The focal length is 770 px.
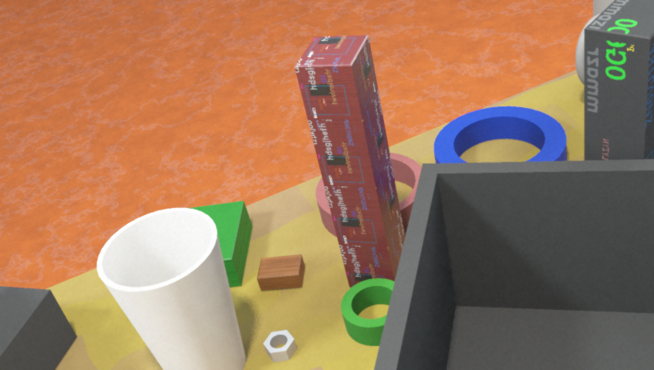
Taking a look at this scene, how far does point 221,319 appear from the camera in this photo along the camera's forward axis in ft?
1.630

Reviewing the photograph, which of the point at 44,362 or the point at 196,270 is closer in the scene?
the point at 196,270

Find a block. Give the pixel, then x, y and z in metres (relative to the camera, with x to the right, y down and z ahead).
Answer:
[281, 272], at (-0.035, 0.067, 0.590)

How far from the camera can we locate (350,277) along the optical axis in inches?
22.71

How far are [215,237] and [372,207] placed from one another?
112 millimetres

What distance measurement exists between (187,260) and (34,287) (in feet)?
4.467

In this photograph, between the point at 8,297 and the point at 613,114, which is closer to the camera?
the point at 613,114

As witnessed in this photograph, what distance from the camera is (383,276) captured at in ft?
1.852

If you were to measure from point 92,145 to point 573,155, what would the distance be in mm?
1804

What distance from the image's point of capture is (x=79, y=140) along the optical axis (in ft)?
7.430

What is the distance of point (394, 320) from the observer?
0.386 m

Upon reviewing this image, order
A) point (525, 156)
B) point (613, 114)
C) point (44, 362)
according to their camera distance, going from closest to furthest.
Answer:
point (613, 114) → point (44, 362) → point (525, 156)

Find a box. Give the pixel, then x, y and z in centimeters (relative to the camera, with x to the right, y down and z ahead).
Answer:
[353, 153], at (1.7, -2.0, 50.2)

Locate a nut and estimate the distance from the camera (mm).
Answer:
(283,351), 533 mm

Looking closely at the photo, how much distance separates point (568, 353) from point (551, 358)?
0.012 meters

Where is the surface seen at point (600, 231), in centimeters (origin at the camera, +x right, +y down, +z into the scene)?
(16.8, 2.9, 47.4)

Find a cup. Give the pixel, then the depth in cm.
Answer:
(180, 305), 46.6 cm

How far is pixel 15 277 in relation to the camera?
1796 mm

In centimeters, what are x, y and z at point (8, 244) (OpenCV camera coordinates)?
(-78.8, 14.8, 191.0)

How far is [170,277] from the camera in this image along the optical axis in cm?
53.5

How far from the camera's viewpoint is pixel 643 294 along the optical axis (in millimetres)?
497
